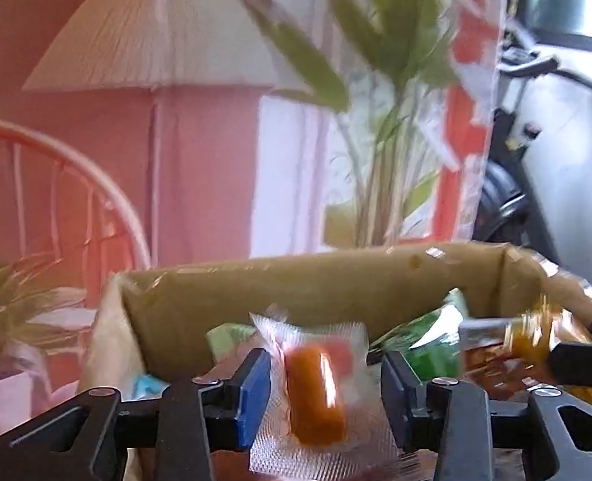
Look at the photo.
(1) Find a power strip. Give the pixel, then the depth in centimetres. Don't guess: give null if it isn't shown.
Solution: null
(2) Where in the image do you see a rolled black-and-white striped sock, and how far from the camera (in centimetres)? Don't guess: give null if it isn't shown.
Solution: null
(3) Check whether the camera can see a yellow packet. Return a boolean.
Solution: True
